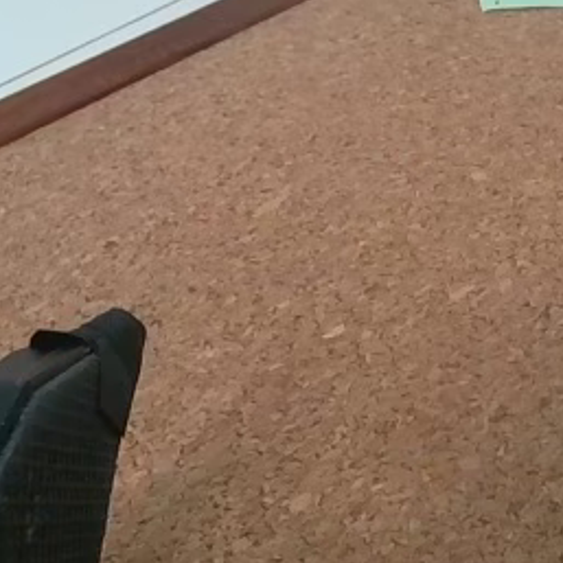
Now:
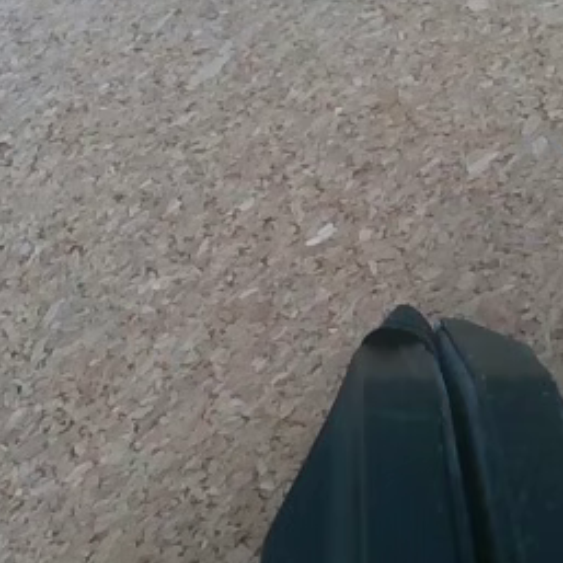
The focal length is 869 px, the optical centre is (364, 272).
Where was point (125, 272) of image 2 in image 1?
[189, 343]
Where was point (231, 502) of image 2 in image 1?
[241, 508]
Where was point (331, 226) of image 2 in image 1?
[343, 326]
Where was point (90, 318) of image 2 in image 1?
[160, 372]
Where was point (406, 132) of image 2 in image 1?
[409, 265]
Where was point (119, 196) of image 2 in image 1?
[192, 288]
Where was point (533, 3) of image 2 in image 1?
[521, 179]
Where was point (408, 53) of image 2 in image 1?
[420, 207]
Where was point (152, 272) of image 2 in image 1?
[208, 345]
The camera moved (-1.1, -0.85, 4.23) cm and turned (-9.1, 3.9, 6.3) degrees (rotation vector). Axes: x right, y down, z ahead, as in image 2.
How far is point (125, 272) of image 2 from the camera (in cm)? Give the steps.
Match in image 1: (189, 343)
Lens distortion: small
Corrected for the turn = (189, 343) rotated by (9.1, -3.9, -6.3) degrees = (128, 227)
Disparity in y = 227 - 272 = -45 px
Pixels from centre = 227 - 272 = -45 px
Depth = (focal length × move down - pixels from centre × move ahead) / disparity = (869 × (-0.85) - (-45) × 4.23) / (-45) = (-738.65 - (-190.35)) / (-45) = -548.3 / (-45) = 12.2 cm
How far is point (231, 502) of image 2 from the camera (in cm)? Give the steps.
Match in image 1: (241, 508)
Lens distortion: small
Corrected for the turn = (241, 508) rotated by (9.1, -3.9, -6.3) degrees = (204, 382)
Disparity in y = 382 - 502 = -120 px
Pixels from centre = 382 - 272 = 110 px
Depth = (focal length × move down - pixels from centre × move ahead) / disparity = (869 × (-0.85) - 110 × 4.23) / (-120) = (-738.65 - 465.3) / (-120) = -1203.95 / (-120) = 10.0 cm
